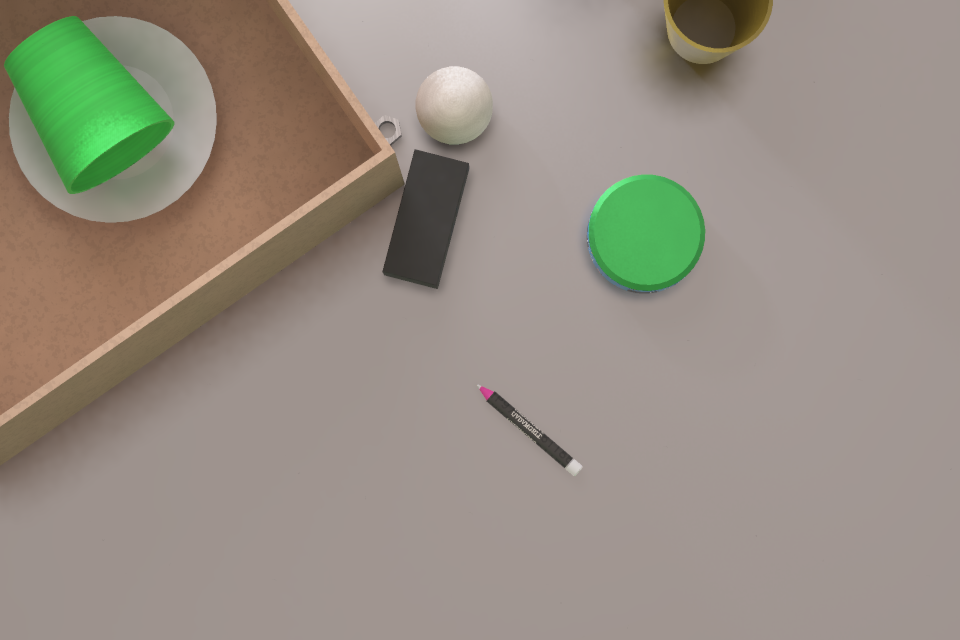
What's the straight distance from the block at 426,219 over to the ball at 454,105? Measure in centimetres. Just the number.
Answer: 9
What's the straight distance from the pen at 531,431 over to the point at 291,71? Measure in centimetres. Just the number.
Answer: 32
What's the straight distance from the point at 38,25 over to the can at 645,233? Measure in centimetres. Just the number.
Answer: 48
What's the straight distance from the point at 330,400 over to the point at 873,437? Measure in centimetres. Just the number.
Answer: 40
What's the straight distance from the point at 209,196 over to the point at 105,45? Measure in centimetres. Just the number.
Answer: 14
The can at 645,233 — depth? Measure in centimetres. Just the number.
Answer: 154
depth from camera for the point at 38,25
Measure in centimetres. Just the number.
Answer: 158
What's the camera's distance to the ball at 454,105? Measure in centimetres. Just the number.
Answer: 152
